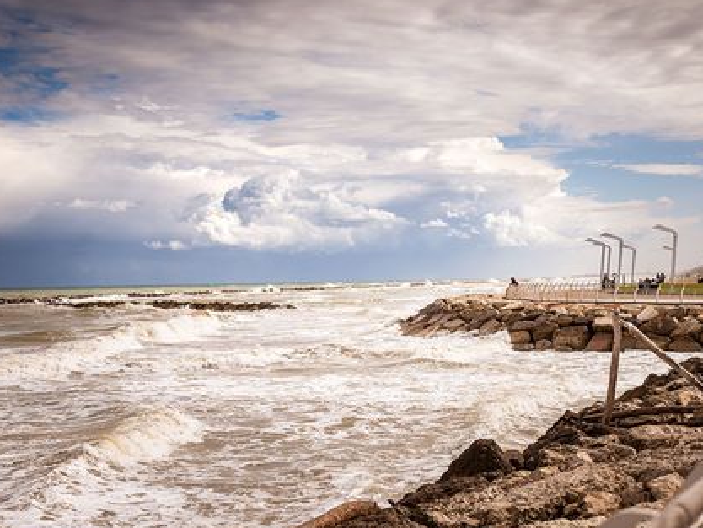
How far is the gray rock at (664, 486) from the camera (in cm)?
715.2
